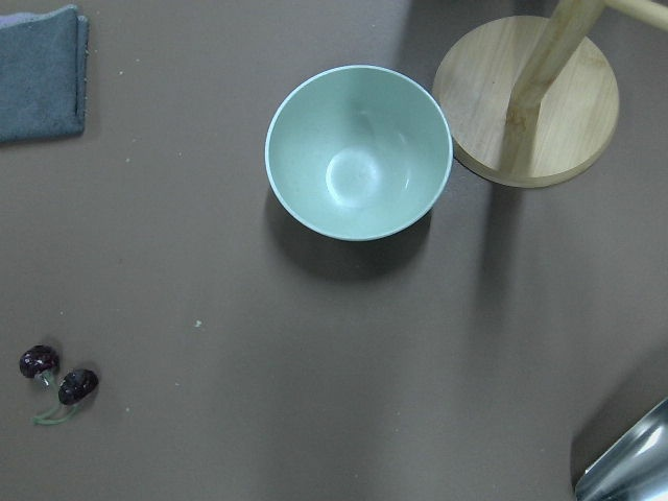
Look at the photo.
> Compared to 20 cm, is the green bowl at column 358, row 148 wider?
no
